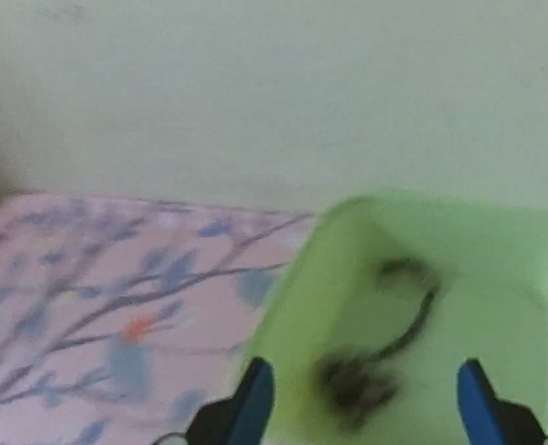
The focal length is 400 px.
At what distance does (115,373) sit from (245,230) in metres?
0.155

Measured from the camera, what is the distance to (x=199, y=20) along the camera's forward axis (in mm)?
230

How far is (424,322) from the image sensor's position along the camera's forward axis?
22.7 centimetres

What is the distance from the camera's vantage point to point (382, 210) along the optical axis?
10.04 inches

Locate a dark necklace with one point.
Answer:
[365, 377]

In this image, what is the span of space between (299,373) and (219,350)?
6.8cm

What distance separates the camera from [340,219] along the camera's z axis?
9.90 inches

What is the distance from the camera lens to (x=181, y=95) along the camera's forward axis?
11.16 inches

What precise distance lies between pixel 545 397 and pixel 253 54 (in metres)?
0.262

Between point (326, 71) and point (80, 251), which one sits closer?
point (326, 71)

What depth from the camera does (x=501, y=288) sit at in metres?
0.228

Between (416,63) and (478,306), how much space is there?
152 millimetres

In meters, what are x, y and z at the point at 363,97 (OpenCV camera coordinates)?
(0.048, -0.073, 0.220)

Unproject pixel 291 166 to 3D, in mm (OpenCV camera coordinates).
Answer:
(12, -40, 287)

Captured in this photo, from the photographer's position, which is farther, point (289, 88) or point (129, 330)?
point (129, 330)

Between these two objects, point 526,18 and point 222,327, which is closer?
point 526,18

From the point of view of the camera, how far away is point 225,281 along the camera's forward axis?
0.302 m

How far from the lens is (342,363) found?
22.0cm
